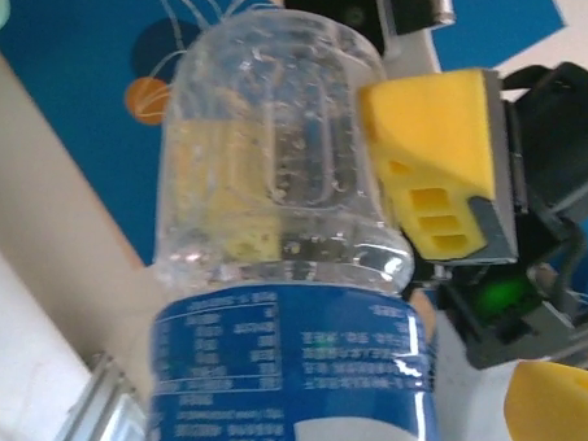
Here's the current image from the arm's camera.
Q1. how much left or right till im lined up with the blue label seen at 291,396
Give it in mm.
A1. Right by 7 mm

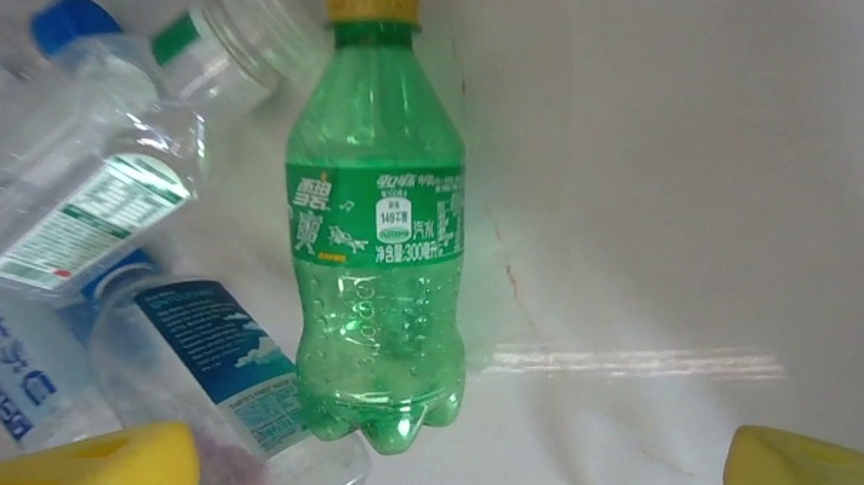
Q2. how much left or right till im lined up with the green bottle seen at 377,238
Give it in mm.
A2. Left by 25 mm

